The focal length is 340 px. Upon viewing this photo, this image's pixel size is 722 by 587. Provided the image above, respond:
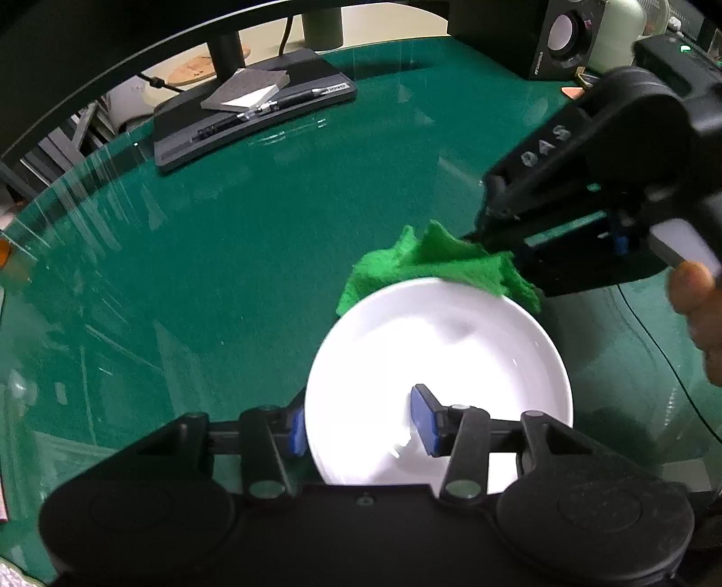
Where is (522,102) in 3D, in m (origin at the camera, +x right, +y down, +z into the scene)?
(0.192, -0.258, 0.320)

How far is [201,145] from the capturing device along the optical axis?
270mm

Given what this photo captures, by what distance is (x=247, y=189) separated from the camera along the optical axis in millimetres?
255

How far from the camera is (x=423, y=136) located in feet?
0.92

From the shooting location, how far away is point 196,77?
47.2 cm

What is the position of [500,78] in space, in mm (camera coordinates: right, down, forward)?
(182, -318, 348)

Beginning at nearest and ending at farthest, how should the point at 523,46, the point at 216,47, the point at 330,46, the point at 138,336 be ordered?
the point at 138,336
the point at 216,47
the point at 523,46
the point at 330,46

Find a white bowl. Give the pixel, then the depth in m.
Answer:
(451, 342), 0.152 m

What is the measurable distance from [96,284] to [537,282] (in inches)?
13.04

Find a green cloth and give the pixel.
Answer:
(432, 267)

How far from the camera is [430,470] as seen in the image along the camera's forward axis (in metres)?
0.14

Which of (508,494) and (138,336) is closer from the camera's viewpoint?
(508,494)

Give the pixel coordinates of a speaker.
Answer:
(560, 35)

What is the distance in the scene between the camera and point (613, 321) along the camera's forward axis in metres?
0.20

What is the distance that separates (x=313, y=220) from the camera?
0.24m

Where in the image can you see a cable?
(661, 351)

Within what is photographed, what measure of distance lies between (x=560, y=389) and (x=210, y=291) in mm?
218

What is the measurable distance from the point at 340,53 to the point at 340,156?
0.868ft

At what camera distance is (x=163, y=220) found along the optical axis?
247 mm

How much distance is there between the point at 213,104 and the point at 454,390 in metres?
0.37

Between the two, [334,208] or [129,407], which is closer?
[129,407]

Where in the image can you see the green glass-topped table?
(225, 252)
